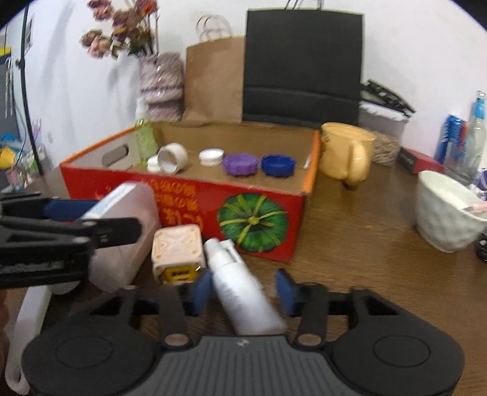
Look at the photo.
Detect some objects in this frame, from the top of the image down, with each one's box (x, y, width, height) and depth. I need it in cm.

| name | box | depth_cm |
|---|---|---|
| black paper bag | [243, 9, 120, 118] | 37.3 |
| brown paper bag | [183, 37, 62, 85] | 49.0 |
| clear glass bottle | [135, 98, 23, 68] | 36.9 |
| red cardboard box | [61, 122, 260, 139] | 17.6 |
| yellow mug | [320, 123, 56, 64] | 31.1 |
| white tape roll | [157, 143, 31, 31] | 33.3 |
| red cardboard box | [397, 147, 48, 27] | 37.5 |
| purple bottle cap | [222, 153, 36, 23] | 32.7 |
| blue bottle cap | [261, 154, 35, 23] | 33.2 |
| beige cube | [152, 225, 54, 59] | 16.2 |
| white plastic bottle | [204, 239, 83, 97] | 14.0 |

